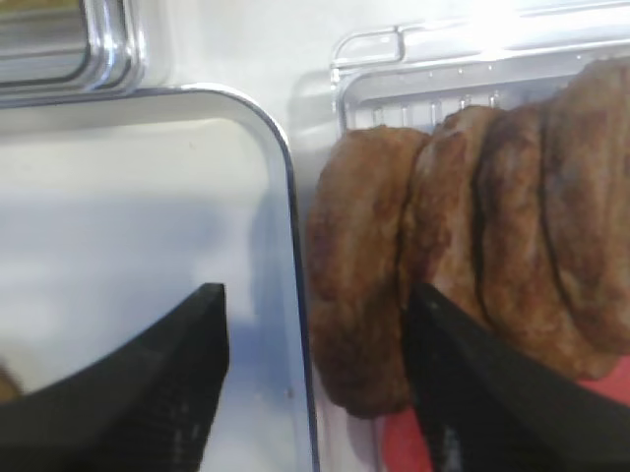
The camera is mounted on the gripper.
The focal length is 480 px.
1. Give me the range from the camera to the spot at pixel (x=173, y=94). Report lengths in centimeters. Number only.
16.4
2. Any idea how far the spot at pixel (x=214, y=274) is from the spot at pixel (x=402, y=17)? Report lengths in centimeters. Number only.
12.4
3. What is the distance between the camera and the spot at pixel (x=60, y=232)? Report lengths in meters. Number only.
0.195
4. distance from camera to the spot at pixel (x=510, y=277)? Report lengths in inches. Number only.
5.1
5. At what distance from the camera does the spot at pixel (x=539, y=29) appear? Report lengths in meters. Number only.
0.178
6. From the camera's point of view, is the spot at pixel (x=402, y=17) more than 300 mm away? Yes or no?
no
